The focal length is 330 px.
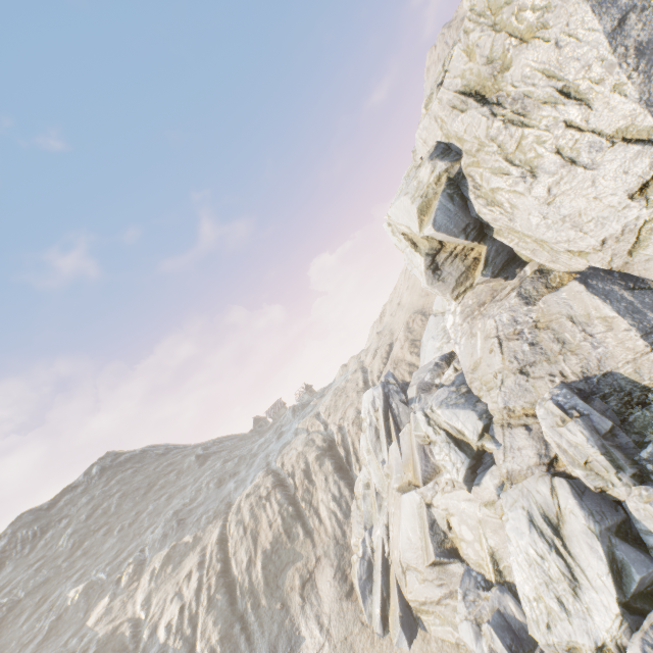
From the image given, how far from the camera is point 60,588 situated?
5578 centimetres

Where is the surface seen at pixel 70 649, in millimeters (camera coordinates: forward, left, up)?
(38438, 30089, -38017)

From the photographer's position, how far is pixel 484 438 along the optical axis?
17812 millimetres

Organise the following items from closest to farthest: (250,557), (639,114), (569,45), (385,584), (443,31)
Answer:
(639,114) → (569,45) → (385,584) → (250,557) → (443,31)

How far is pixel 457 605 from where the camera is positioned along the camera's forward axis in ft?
55.2

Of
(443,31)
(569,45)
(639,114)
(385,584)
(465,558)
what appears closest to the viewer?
(639,114)

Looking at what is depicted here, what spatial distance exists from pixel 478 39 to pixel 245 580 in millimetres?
43617

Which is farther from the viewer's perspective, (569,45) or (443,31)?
(443,31)

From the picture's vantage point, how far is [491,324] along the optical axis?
1897 cm

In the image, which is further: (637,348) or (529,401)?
(529,401)

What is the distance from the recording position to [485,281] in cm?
2005

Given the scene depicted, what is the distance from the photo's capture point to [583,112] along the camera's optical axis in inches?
473

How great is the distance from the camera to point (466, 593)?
16.5 m

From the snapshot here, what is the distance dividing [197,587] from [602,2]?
51.1m

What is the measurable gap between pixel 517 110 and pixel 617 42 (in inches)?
141

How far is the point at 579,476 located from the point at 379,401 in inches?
609

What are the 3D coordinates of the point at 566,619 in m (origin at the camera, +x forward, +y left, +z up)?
(11.79, -8.68, -10.59)

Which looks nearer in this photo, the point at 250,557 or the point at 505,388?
the point at 505,388

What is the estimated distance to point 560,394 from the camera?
14008mm

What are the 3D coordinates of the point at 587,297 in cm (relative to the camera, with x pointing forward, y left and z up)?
(1442, -1151, 128)

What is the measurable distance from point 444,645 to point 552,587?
877 centimetres

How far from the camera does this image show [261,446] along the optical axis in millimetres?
70562

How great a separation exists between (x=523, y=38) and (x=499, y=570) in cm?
2346
